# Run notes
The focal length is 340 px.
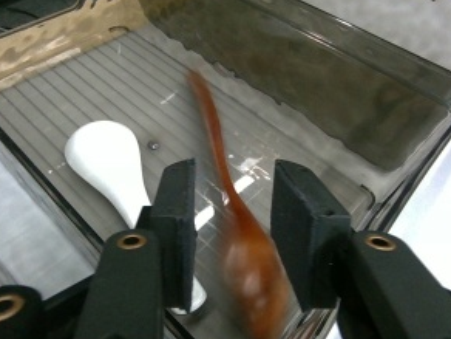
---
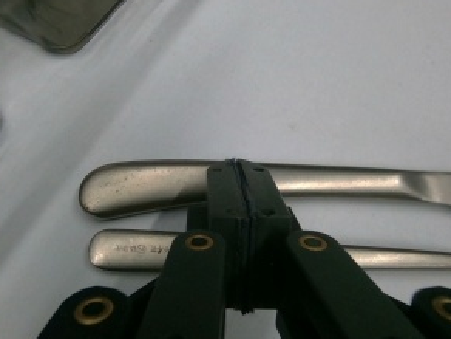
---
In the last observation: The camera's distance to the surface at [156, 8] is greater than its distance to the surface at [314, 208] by 28 millimetres.
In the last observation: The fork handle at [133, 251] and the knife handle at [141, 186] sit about 21 millimetres from each other.
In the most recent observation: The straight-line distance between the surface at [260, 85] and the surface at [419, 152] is 64 millimetres.
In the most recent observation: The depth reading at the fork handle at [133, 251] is 103 millimetres.
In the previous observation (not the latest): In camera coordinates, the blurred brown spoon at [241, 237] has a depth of 183 millimetres.
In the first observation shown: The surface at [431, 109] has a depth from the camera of 165 millimetres.
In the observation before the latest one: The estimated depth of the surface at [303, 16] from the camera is 199 millimetres.
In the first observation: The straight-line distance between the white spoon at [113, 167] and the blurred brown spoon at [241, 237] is 82 millimetres.
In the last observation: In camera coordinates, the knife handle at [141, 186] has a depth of 108 millimetres.
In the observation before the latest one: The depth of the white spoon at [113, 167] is 188 millimetres.
